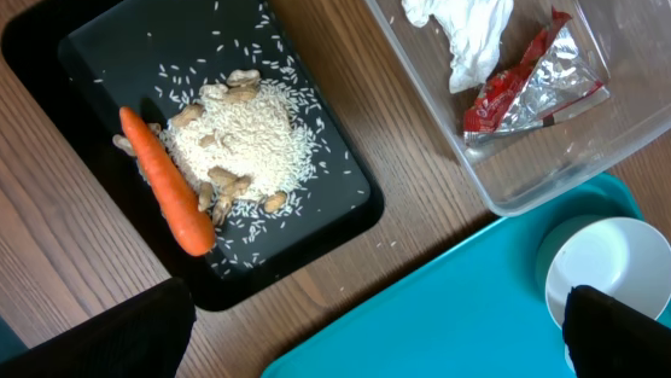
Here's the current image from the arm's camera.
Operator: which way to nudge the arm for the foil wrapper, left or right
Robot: right
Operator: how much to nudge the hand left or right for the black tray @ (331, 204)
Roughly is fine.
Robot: 4 cm left
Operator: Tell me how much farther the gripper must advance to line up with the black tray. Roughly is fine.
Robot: 23 cm
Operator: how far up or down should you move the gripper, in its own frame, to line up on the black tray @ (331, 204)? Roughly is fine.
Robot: 12 cm down
